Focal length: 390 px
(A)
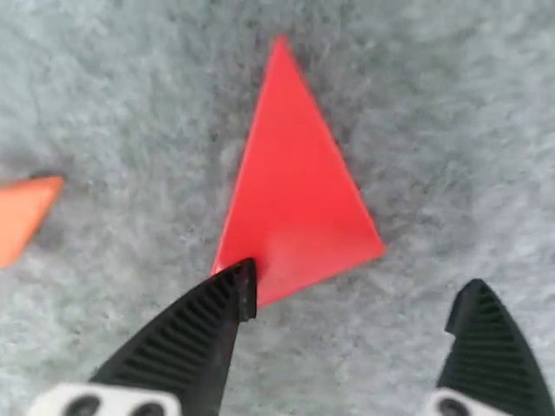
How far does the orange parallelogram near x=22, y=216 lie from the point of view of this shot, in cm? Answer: 11.5
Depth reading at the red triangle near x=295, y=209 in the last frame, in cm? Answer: 11.6
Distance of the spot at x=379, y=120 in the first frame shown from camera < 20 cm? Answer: yes
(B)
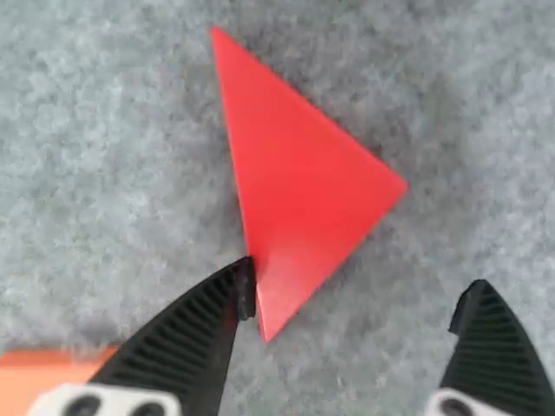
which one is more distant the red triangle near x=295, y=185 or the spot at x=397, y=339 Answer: spot at x=397, y=339
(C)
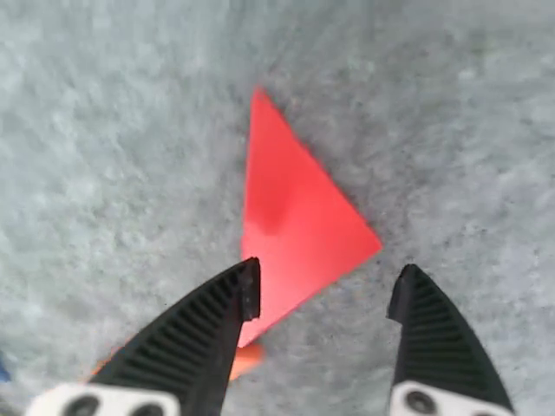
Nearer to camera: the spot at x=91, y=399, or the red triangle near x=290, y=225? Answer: spot at x=91, y=399
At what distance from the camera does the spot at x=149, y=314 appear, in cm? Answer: 15.9
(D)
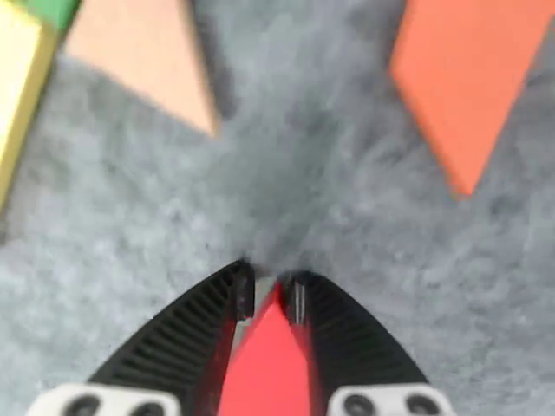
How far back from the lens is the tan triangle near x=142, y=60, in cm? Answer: 8.3
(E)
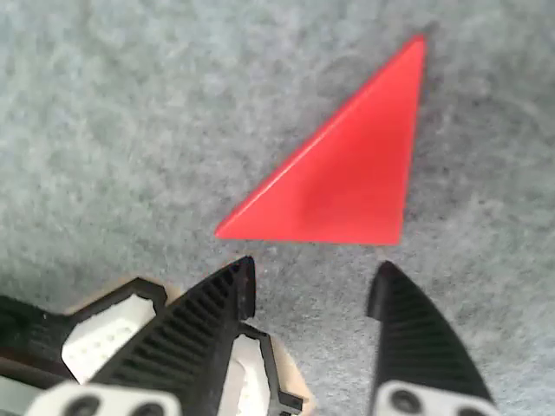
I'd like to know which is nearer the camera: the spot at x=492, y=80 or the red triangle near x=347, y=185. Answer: spot at x=492, y=80
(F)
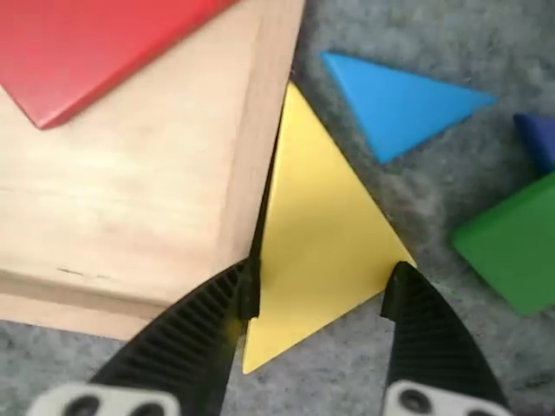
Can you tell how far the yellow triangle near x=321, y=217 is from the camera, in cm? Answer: 11.6
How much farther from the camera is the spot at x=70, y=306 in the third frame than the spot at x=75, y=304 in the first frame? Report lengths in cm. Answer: 2.1
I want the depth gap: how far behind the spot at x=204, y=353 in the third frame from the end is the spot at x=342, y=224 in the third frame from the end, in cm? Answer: 2.4
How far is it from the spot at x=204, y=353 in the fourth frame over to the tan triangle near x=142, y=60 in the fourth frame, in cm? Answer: 6.5
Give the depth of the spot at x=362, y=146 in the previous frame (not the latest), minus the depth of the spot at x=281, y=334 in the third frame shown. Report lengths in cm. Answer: -3.6
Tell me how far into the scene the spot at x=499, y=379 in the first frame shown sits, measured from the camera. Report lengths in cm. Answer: 8.1
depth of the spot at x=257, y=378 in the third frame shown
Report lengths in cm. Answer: 16.8
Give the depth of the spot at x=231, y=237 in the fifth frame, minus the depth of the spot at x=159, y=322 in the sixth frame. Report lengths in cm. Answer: 5.9
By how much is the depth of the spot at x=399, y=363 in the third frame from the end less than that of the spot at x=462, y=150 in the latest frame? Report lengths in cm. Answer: 3.3
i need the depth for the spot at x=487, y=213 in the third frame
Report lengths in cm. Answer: 14.1
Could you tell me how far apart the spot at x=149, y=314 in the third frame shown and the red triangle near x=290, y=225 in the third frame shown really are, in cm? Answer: 6.9
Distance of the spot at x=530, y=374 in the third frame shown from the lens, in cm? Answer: 16.5
